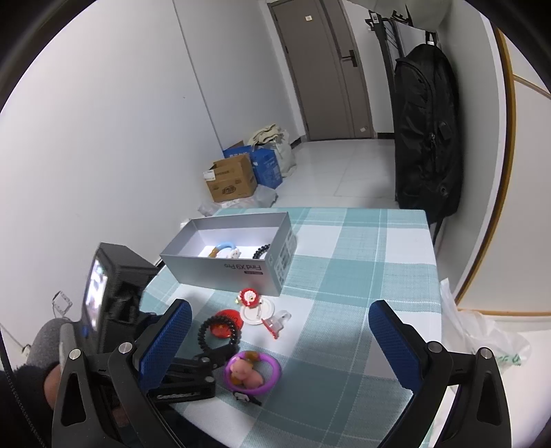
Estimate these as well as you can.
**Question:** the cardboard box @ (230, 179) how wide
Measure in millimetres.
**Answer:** approx. 293 millimetres

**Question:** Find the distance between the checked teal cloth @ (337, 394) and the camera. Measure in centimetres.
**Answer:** approx. 14.4 centimetres

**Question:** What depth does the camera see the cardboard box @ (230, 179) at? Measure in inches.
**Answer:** approx. 46.7 inches

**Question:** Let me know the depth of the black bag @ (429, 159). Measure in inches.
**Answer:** approx. 13.6 inches

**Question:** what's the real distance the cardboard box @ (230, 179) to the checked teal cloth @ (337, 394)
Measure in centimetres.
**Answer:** approx. 119.9 centimetres

